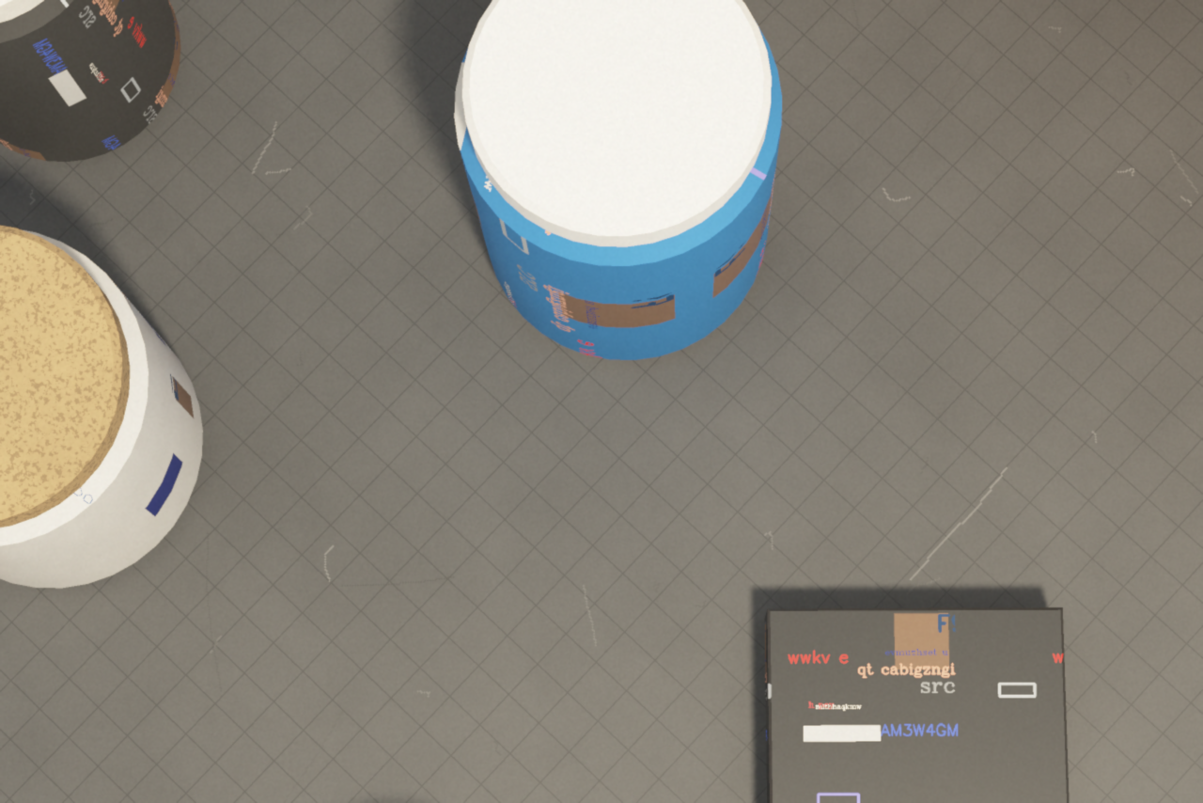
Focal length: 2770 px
Compute the depth of the jar located at (621, 165) in camera coordinates. In meters, please. Reply in plain English.
=> The depth is 0.708 m.
Quick one: depth of the spot at (448, 519) (meters)? Reply in plain English.
=> Looks like 0.839 m.
Estimate the distance from the camera to the spot at (758, 2). In meters, please. Reply in plain English.
=> 0.868 m from the camera.
how far the spot at (448, 519) from the jar located at (621, 165)
In meters, please. Reply in plain English.
=> My estimate is 0.171 m.
distance the spot at (94, 536) and the spot at (600, 325)
In meters, please. Reply in plain English.
=> Close to 0.155 m.
hey which is further back, the spot at (89, 390) or the spot at (52, 151)
Reply in plain English.
=> Probably the spot at (52, 151).
Could you estimate how far the spot at (432, 17) is from the camera (meters)? Reply in plain English.
=> The depth is 0.870 m.
What's the z-distance of the spot at (94, 536) from the camera (meters)? Reply in plain English.
=> I'd say 0.777 m.
